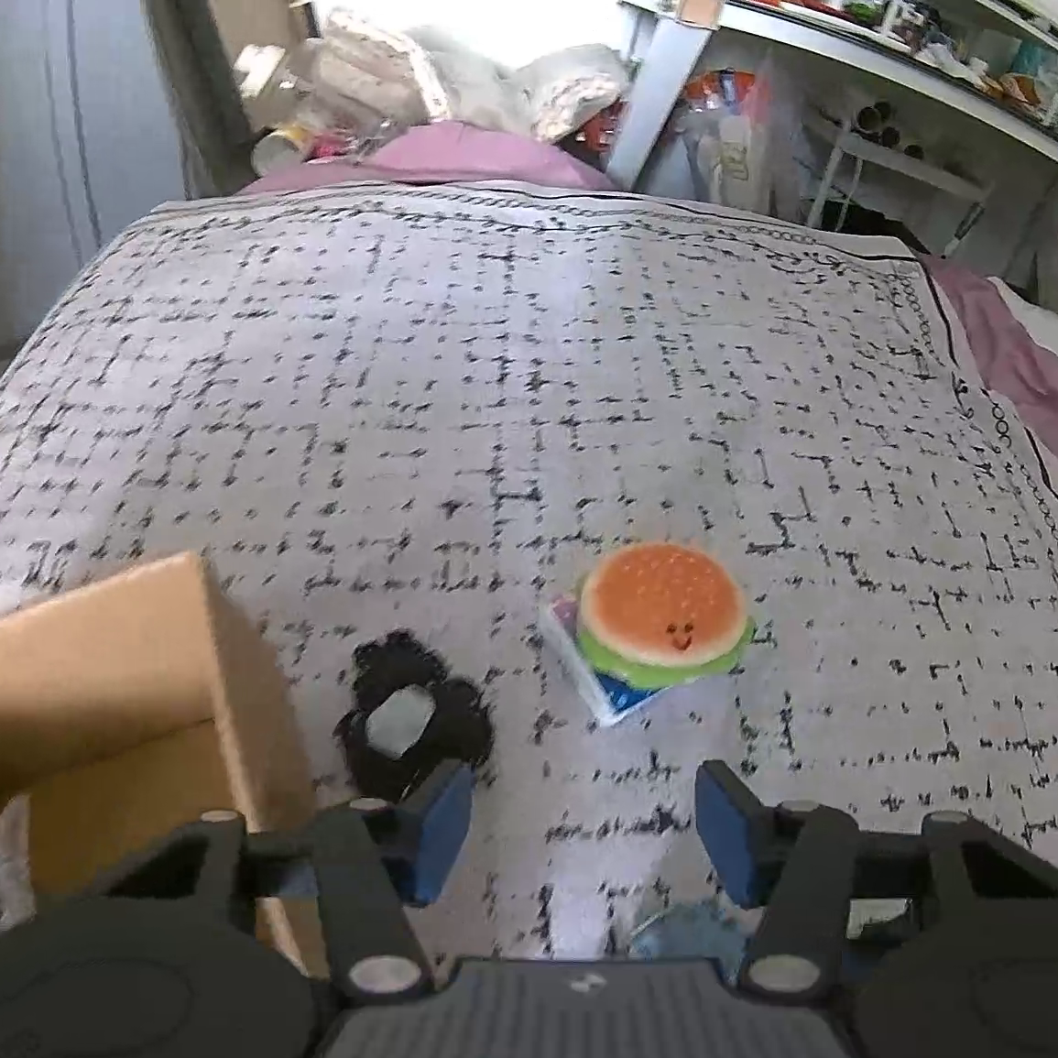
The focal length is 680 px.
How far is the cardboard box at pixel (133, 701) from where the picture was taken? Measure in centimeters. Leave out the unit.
19.9

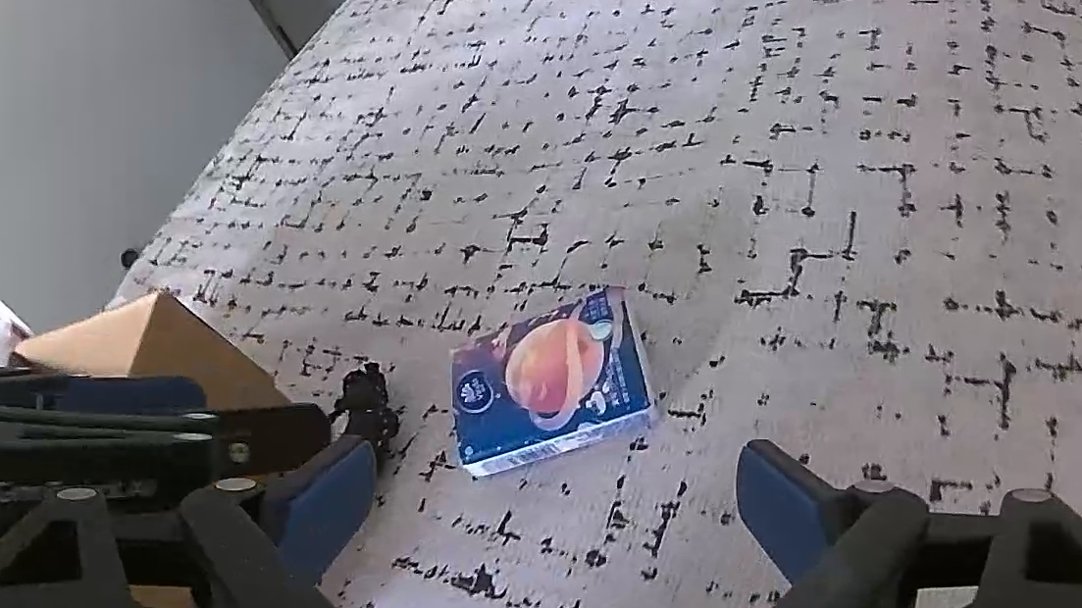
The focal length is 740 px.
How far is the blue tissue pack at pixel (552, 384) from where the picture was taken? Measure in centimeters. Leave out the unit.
25.4

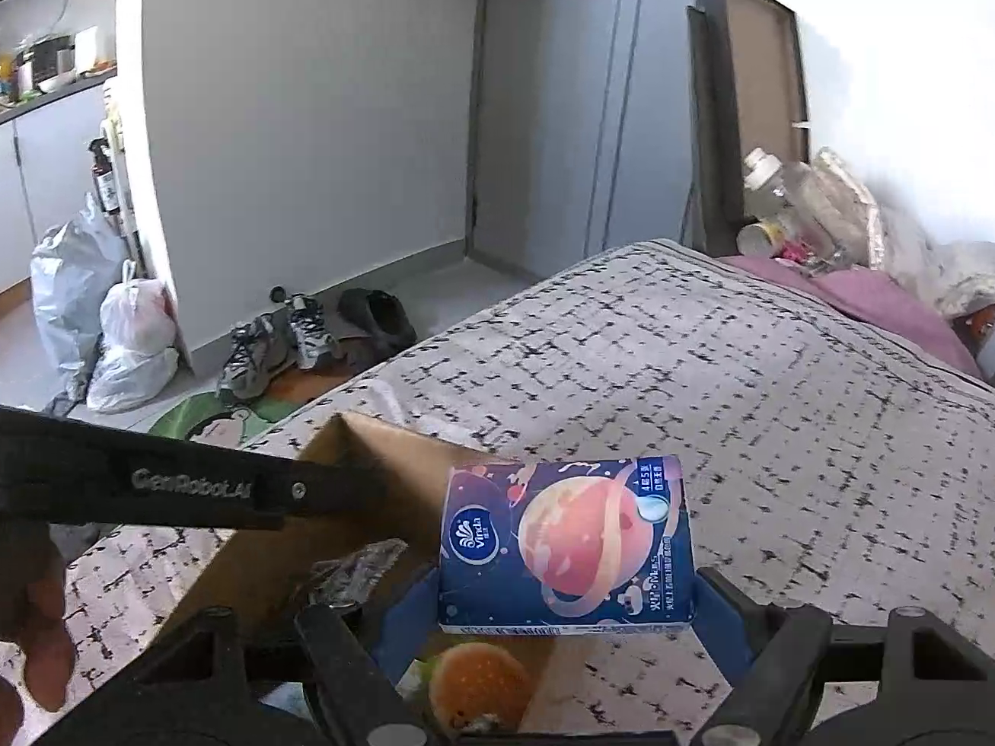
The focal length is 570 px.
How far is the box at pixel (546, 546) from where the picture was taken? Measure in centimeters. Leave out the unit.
14.2

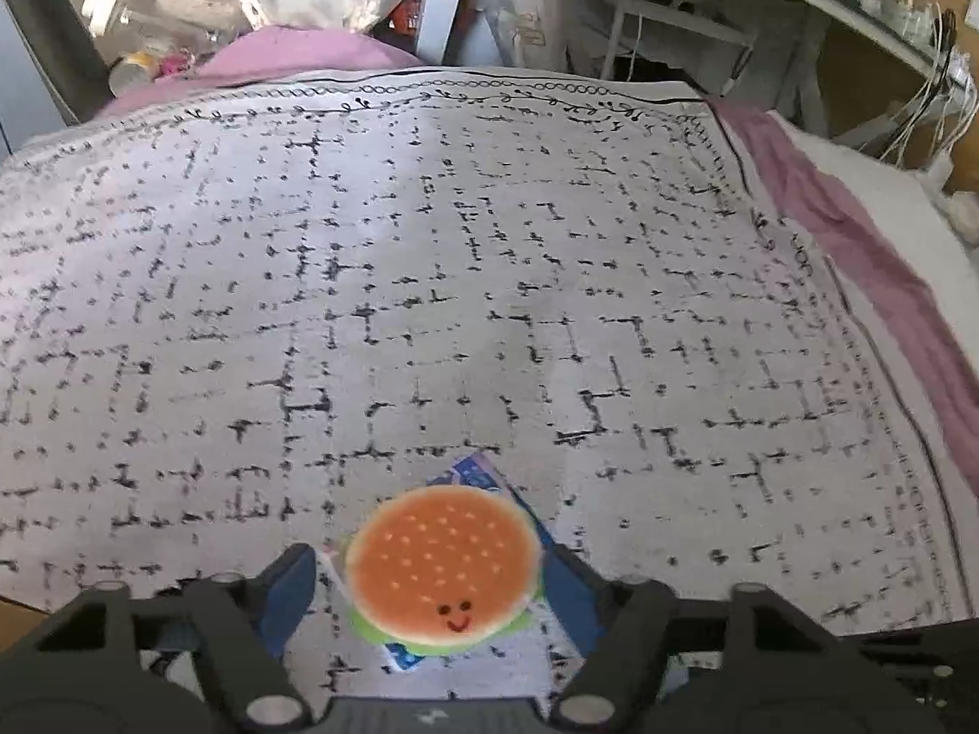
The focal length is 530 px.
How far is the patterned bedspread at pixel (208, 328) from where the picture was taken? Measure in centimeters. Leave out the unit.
26.7

